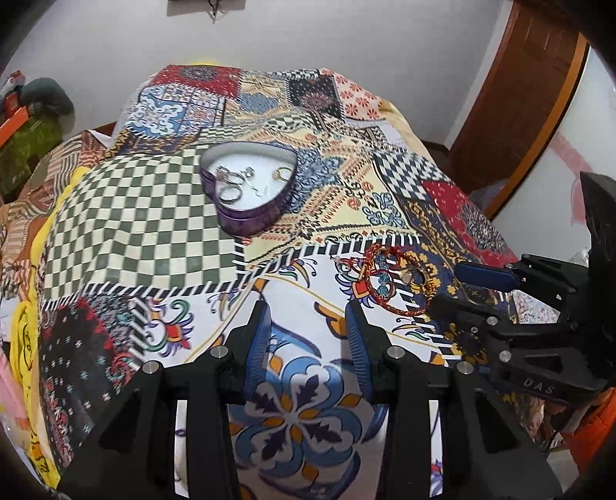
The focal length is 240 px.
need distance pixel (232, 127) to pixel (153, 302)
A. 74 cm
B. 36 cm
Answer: B.
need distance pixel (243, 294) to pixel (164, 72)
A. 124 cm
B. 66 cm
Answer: B.
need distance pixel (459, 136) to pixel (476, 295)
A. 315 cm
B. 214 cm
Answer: B.
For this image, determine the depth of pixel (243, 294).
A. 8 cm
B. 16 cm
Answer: B.
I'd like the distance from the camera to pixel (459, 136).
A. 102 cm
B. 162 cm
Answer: B.
